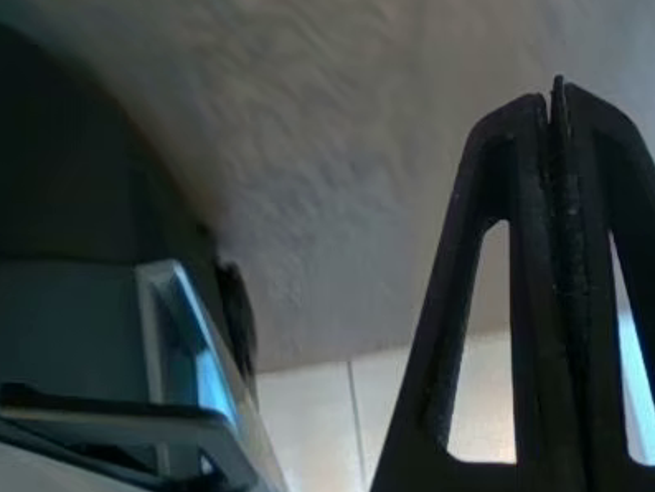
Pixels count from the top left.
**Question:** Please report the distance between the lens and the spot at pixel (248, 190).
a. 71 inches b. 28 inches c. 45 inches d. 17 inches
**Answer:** b

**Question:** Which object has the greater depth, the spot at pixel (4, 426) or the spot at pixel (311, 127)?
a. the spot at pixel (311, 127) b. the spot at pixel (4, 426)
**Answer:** a

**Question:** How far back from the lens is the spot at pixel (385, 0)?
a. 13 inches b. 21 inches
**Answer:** b

